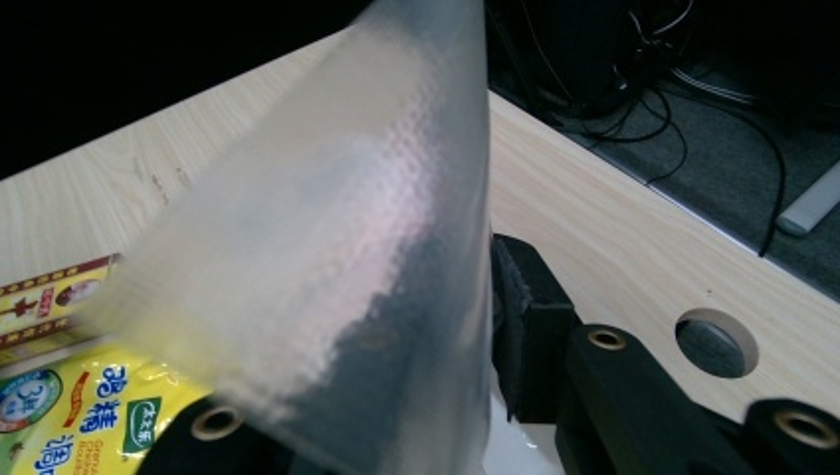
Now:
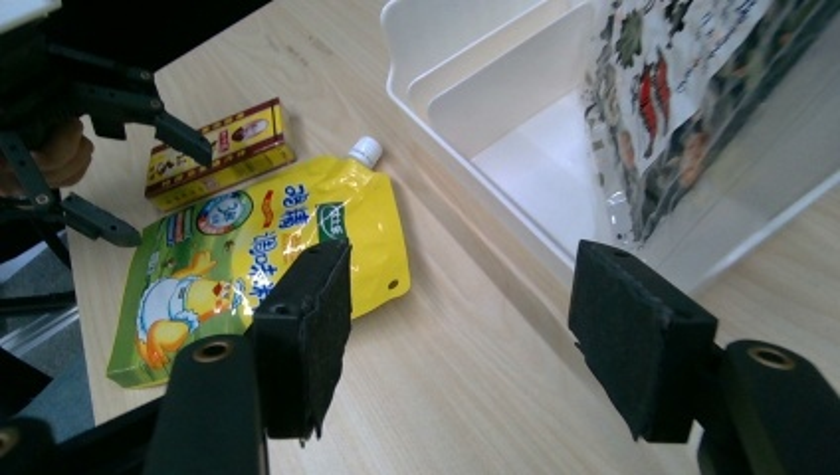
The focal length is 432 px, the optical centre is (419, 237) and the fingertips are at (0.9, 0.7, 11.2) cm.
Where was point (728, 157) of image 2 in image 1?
out of view
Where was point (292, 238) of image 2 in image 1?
[90, 447]
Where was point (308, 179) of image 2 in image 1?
[131, 360]
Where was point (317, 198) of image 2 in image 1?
[134, 391]
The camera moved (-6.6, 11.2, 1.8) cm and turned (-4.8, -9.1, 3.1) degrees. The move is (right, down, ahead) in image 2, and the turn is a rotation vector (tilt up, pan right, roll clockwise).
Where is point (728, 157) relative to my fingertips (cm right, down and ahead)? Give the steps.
Match in image 1: out of view, so can't triangulate
Depth: about 13.7 cm
Right of the camera = (x - centre x) * depth / focal length = (728 - 419) * 13.7 / 432 = 9.8 cm
Down from the camera = (y - centre y) * depth / focal length = (157 - 237) * 13.7 / 432 = -2.5 cm
Offset = (right, down, depth) - fingertips = (9.8, -2.5, 13.7) - (0.9, 0.7, 11.2) = (8.9, -3.2, 2.5) cm
Would closing now pinch that exact spot? no
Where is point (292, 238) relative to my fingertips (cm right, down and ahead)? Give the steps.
Match in image 1: (90, 447)
Lens distortion: small
Corrected for the turn = (90, 447) rotated by (4.8, 9.1, -3.1) degrees = (205, 400)
Disparity in y = 400 - 238 = 162 px
Pixels from centre = 400 - 237 = 163 px
Depth = (focal length * move down - pixels from centre * move ahead) / disparity = (432 * 11.2 - 163 * 1.8) / 162 = (4838.4 - 293.4) / 162 = 4545 / 162 = 28.1 cm
Right of the camera = (x - centre x) * depth / focal length = (292 - 419) * 28.1 / 432 = -8.3 cm
Down from the camera = (y - centre y) * depth / focal length = (238 - 237) * 28.1 / 432 = 0.1 cm
Offset = (right, down, depth) - fingertips = (-8.3, 0.1, 28.1) - (0.9, 0.7, 11.2) = (-9.2, -0.6, 16.9) cm
Would closing now pinch that exact spot? no
